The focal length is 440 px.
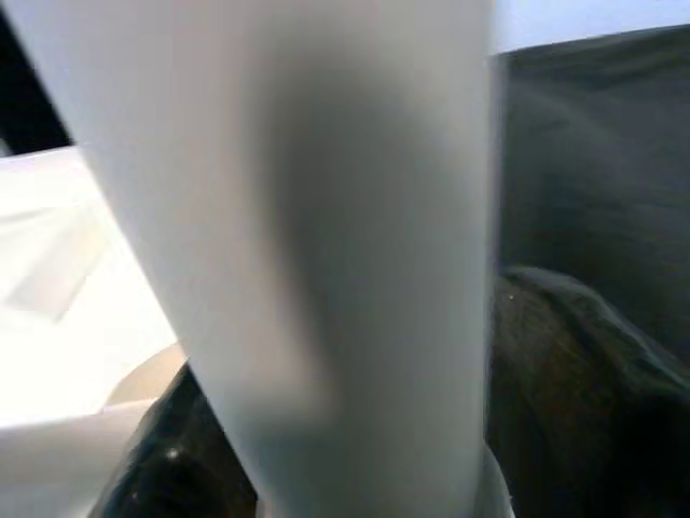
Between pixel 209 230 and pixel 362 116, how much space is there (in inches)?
0.84

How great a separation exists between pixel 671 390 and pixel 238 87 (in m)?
0.062

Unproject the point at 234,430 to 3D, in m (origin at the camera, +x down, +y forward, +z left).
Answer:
(0.025, 0.062, 0.016)

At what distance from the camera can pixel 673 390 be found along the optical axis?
0.055m

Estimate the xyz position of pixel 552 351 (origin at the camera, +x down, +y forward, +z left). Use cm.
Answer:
(1.5, 6.7, -3.2)

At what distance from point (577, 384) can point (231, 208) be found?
0.180 feet

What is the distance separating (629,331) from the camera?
65 mm

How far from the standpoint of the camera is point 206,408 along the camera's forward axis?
0.063 metres

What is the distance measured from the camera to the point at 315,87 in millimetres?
43

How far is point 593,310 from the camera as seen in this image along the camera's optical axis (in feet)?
0.217

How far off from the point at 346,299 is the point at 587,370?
0.037 m

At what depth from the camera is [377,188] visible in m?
0.048

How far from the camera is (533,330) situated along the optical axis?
7.1 centimetres

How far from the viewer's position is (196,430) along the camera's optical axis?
6.0cm

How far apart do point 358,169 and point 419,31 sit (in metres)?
0.015

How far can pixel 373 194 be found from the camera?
0.157 feet

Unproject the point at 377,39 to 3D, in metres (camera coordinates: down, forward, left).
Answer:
(-0.021, 0.043, -0.003)
